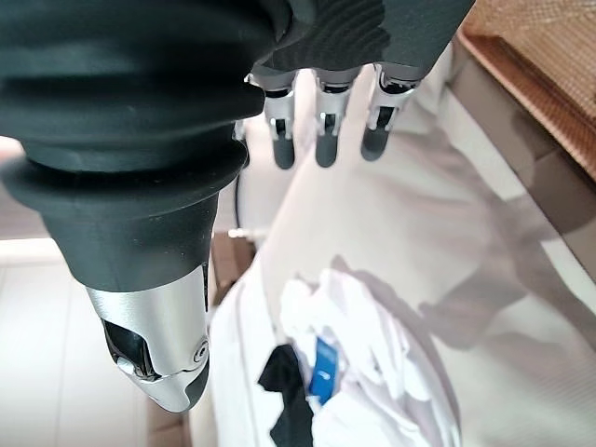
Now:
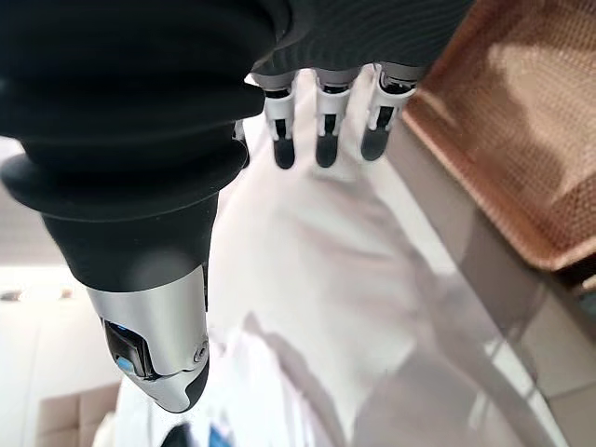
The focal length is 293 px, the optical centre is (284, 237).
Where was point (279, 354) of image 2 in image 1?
[369, 286]
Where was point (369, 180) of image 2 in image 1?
[442, 130]
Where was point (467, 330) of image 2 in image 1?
[545, 263]
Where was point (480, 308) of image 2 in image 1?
[559, 244]
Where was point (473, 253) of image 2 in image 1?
[555, 193]
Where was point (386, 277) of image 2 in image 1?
[465, 219]
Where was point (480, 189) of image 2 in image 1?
[565, 129]
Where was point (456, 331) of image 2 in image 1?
[535, 264]
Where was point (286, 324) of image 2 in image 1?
[372, 263]
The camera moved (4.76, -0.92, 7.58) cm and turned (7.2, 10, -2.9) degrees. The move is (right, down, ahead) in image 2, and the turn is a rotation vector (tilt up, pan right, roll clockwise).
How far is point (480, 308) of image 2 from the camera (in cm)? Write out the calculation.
In image 1: (559, 244)
Lens distortion: small
Without the rotation = (559, 244) rotated by (-7.2, -10, 2.9) degrees = (477, 289)
Shift in y = 289 − 308 = -19 px
Pixels from centre = 289 − 237 = 52 px
Depth = (focal length × move down − pixels from centre × move ahead) / shift = (293 × (-0.92) − 52 × 7.58) / (-19) = (-269.56 − 394.16) / (-19) = -663.72 / (-19) = 34.9 cm
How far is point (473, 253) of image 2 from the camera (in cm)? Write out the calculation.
In image 1: (555, 193)
Lens distortion: small
Without the rotation = (555, 193) rotated by (-7.2, -10, 2.9) degrees = (472, 244)
Shift in y = 244 − 253 = -9 px, too small to triangulate
Depth ≈ 38.3 cm
